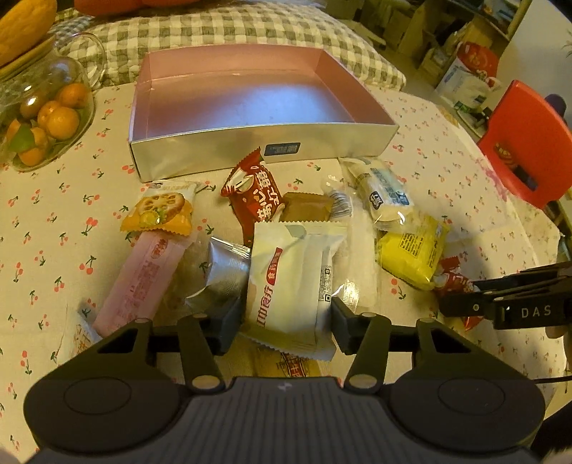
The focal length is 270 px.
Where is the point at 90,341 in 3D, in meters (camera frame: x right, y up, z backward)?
(-0.114, -0.059, -0.119)

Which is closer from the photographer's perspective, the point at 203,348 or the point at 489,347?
the point at 203,348

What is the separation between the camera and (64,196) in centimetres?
18.3

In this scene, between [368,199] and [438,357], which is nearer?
[438,357]

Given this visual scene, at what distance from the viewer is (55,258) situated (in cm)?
15.7

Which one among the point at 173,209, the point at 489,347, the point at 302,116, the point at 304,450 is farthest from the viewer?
the point at 302,116

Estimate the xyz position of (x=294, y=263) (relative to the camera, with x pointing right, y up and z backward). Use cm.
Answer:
(0.6, -1.2, -15.0)

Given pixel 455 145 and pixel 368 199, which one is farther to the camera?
pixel 455 145

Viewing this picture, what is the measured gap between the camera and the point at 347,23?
1.40 metres

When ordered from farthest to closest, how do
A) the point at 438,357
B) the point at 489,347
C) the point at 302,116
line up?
the point at 302,116, the point at 489,347, the point at 438,357

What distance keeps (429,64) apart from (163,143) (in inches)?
82.71

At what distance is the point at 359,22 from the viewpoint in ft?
4.59

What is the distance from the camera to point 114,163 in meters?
0.21

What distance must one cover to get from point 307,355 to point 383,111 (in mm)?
257

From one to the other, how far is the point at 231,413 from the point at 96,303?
0.16 meters

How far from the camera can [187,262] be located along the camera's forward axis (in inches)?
7.17

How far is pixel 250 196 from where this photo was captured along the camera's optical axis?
186 mm

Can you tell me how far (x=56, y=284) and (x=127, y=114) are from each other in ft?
0.67

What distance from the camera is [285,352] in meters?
0.13

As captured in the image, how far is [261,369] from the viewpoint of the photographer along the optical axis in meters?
0.15

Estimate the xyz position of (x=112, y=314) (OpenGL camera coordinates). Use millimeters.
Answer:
(-101, -43, -130)

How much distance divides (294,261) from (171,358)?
101mm

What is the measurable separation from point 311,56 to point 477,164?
325mm
